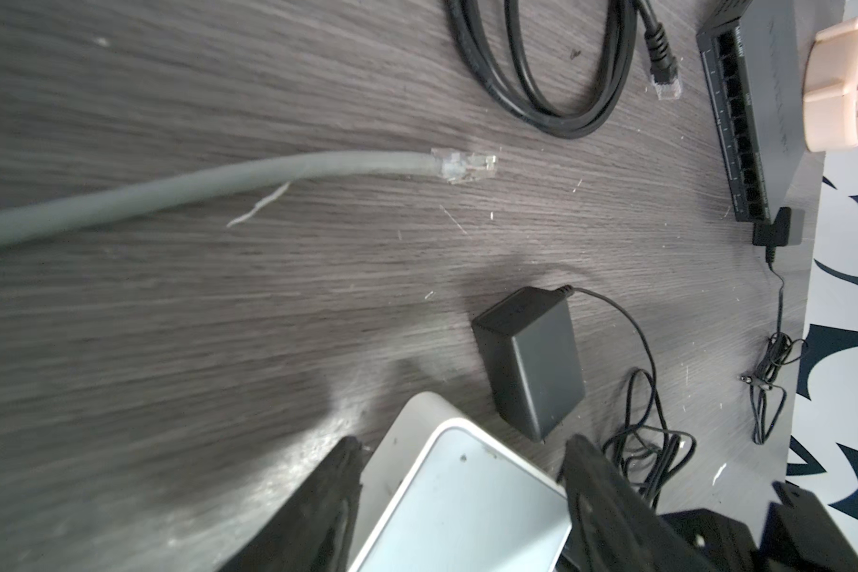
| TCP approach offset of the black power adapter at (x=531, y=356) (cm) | 3.6 |
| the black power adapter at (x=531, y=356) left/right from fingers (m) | right by 0.029 |
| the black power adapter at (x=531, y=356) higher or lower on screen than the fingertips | higher |
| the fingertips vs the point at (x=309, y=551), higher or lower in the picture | higher |
